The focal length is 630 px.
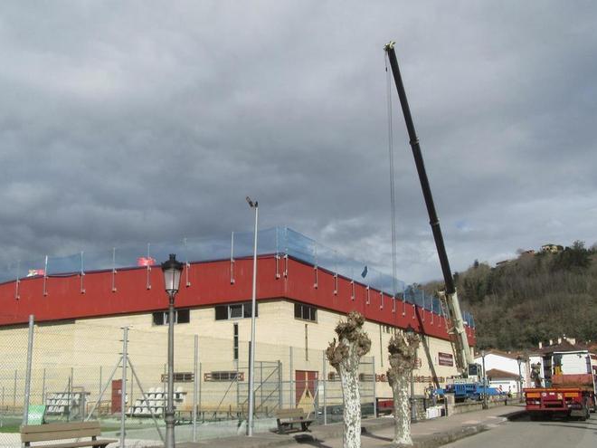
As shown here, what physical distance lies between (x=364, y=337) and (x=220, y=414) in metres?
14.0

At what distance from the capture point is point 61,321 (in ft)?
127

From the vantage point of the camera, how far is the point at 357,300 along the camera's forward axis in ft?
131

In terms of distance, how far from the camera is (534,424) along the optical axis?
2788 centimetres

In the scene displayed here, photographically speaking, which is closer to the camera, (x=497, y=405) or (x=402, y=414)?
(x=402, y=414)

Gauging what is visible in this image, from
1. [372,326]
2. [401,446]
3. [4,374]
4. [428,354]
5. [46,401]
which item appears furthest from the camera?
[428,354]

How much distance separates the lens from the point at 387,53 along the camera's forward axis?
126 ft

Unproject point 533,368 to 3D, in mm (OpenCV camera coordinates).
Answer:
(13415, 8297, 36786)

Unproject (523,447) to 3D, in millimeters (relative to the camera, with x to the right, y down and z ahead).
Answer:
(6317, 6297, 18075)

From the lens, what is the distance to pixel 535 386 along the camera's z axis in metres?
33.5

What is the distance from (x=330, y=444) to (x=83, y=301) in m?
23.7

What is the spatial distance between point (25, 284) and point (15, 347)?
15.5 ft

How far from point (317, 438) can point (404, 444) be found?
4.04 metres

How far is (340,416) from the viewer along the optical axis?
26.2m

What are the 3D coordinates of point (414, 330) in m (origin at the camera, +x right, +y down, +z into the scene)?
(9.24, 8.52, 50.72)

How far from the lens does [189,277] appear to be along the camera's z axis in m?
34.5

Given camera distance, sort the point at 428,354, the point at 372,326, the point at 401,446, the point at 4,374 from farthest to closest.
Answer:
the point at 428,354
the point at 372,326
the point at 4,374
the point at 401,446

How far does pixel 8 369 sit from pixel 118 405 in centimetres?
1021

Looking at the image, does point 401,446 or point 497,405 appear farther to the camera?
point 497,405

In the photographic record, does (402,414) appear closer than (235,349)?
Yes

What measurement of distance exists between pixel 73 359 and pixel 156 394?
37.7 feet

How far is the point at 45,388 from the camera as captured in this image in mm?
30653

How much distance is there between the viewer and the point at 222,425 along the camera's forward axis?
19.7 m
